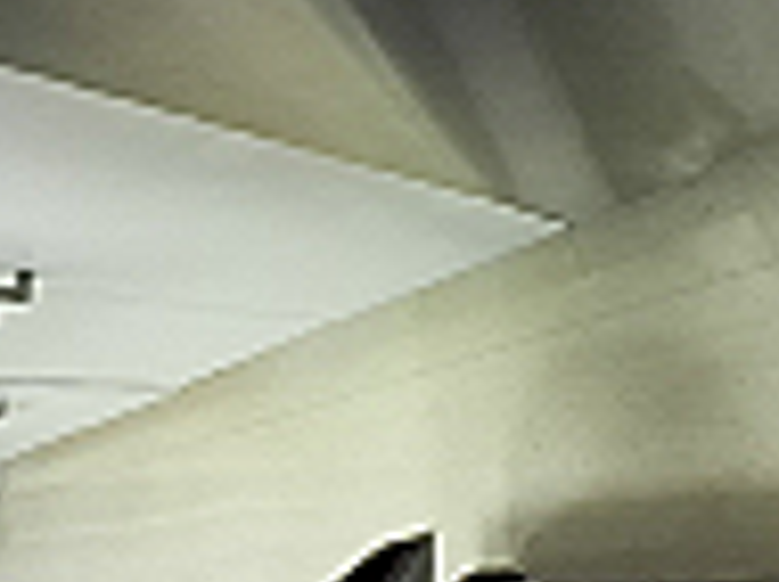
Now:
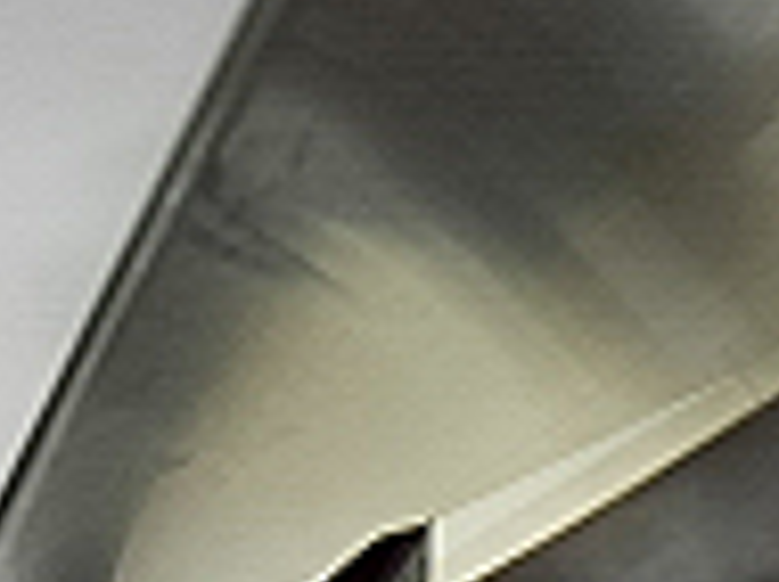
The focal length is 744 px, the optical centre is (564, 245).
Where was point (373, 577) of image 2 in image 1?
on the gripper
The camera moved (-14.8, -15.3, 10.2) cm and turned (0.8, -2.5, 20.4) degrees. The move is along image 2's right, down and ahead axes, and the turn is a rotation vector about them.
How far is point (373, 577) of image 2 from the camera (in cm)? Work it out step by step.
In image 1: it moves with the camera, so can't triangulate
Estimated depth ≈ 9.7 cm
